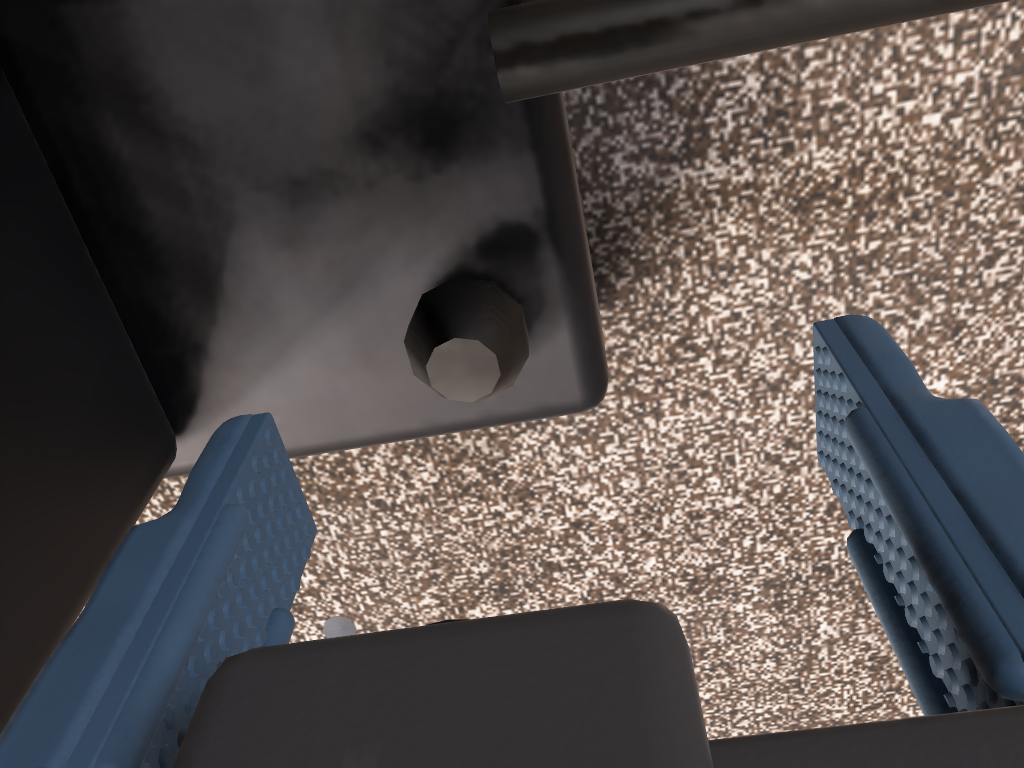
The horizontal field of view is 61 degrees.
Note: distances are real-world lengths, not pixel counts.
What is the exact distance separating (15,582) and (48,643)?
14mm

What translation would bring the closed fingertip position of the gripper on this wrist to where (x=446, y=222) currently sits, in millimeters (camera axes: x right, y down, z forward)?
(-20, -44, 30)

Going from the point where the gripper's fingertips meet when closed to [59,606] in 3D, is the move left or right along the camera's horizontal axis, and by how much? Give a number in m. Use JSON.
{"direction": "left", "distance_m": 0.089}

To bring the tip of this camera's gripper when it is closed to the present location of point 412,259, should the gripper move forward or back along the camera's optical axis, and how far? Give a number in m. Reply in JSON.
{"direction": "forward", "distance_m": 0.035}

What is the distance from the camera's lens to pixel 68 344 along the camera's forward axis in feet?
0.575

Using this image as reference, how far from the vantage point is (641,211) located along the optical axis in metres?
0.238

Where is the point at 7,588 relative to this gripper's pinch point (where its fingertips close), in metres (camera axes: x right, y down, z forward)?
(-0.092, 0.026, -0.010)

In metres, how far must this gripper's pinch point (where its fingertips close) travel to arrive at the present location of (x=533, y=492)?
0.131

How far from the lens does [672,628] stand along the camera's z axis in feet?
0.174

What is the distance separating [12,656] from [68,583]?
1.9 centimetres

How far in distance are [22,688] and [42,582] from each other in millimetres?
18

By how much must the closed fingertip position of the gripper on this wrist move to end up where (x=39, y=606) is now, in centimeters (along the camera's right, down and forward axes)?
(-9.0, 3.1, -0.3)

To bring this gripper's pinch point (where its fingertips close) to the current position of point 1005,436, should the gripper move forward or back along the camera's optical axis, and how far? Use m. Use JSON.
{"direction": "back", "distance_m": 0.048}

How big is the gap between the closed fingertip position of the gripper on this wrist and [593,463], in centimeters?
12.5

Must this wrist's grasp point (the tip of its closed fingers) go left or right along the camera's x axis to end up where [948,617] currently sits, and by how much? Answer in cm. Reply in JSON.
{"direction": "right", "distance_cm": 4.5}

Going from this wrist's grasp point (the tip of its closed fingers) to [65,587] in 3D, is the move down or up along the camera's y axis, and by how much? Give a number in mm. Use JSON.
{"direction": "down", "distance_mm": 29}

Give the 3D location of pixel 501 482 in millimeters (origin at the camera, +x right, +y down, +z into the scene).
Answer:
(-3, 32, 285)

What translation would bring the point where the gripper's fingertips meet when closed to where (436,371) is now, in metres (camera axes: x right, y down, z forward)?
(-0.022, -0.012, 0.028)

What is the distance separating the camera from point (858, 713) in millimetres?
336

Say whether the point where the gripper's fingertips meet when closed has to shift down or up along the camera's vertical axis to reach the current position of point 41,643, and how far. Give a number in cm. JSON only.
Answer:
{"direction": "down", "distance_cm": 3.7}
